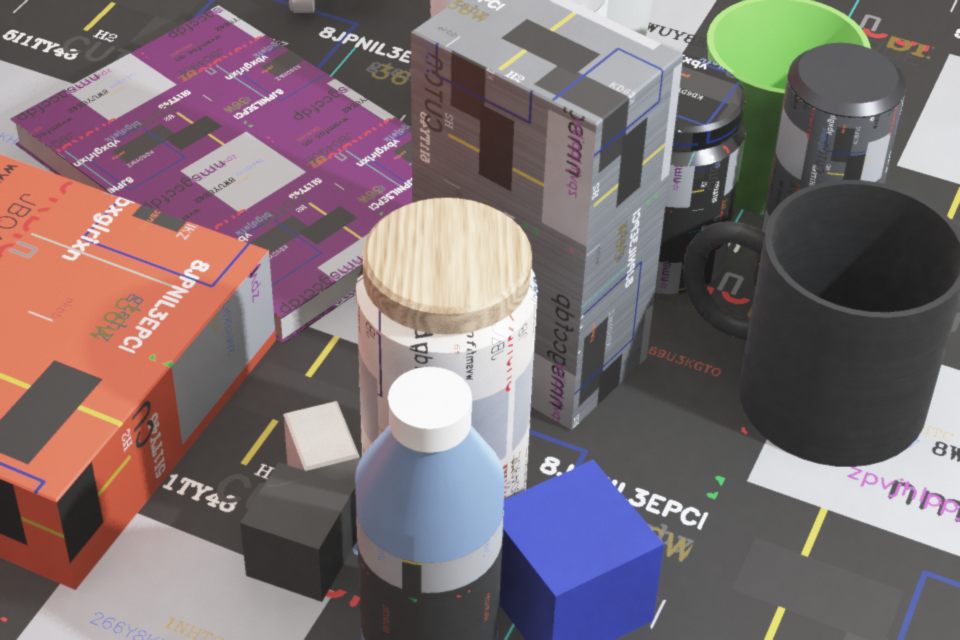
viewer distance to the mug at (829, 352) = 80.7cm
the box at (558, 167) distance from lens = 76.8cm
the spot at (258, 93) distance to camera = 101.1cm
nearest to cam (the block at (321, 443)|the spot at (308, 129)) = The block at (321, 443)
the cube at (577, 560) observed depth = 74.8cm
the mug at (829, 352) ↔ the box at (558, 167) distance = 14.6cm
